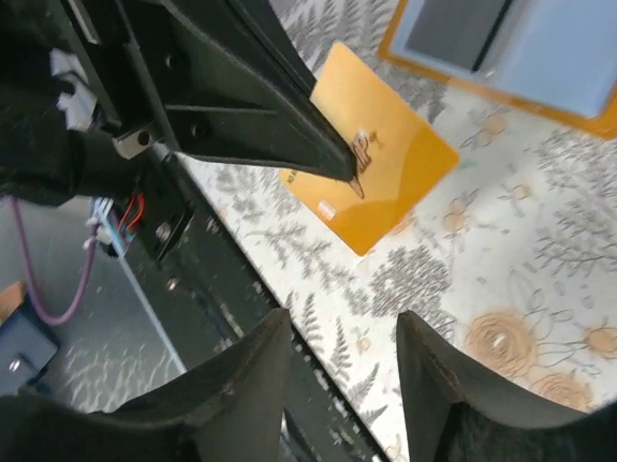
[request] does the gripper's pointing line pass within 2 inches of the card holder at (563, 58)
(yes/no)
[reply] no
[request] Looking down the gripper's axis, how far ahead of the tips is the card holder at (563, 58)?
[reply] 15.2 centimetres
